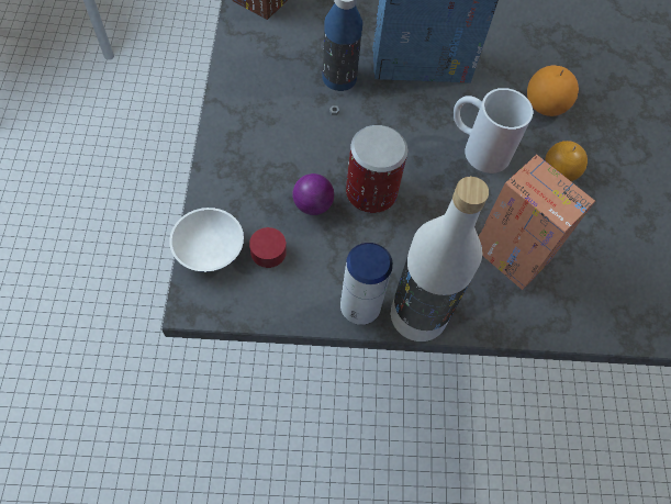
Checking the cylinder seen at (268, 247) against the bottle seen at (440, 265), the one with less depth is the bottle.
The estimated depth of pixel (543, 70) from the camera is 98 centimeters.
Looking at pixel (190, 316) and the can seen at (365, 282), the one further back is pixel (190, 316).
